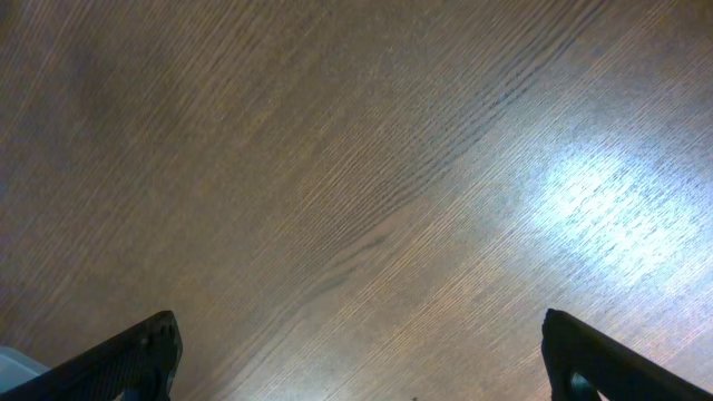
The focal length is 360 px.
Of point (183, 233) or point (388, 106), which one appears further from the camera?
point (183, 233)

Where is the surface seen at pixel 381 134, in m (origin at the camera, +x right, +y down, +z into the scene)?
(0.021, -0.049, 0.273)

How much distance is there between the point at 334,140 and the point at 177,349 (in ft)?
0.65

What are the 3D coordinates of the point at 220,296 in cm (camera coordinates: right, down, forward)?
(-11.5, 8.4, 31.1)

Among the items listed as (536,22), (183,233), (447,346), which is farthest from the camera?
(447,346)

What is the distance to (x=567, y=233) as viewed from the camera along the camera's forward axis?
11.58 inches

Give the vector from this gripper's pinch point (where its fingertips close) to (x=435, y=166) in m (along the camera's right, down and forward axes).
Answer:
(0.063, -0.060, 0.185)

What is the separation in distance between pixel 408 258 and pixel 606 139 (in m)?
0.18

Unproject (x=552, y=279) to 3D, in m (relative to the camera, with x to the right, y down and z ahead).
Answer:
(0.169, 0.068, 0.306)

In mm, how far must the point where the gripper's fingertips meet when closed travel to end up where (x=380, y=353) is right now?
256

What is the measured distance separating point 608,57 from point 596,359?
0.27m

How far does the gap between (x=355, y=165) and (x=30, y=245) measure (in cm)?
27.9

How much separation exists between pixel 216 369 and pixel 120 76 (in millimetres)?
260

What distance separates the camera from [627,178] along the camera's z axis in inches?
11.08

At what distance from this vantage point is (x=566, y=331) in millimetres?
81

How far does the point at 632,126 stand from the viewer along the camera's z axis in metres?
0.27

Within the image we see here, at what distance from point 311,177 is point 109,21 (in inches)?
7.03

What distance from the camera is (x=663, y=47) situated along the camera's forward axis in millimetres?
255

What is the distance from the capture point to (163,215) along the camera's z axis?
29.1 cm

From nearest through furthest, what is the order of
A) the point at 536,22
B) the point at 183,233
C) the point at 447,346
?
the point at 536,22, the point at 183,233, the point at 447,346

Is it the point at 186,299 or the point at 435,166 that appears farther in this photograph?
the point at 186,299

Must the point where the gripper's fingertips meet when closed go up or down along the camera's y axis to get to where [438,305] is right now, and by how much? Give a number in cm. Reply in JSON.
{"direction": "down", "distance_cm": 5.8}

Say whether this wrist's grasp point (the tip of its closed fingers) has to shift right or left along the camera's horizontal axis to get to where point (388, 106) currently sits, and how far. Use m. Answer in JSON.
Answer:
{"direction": "right", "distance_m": 0.026}

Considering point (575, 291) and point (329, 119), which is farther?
point (575, 291)

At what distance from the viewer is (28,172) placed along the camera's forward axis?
0.28m

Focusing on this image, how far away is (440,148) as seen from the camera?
0.905 feet

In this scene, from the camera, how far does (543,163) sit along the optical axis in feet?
0.91
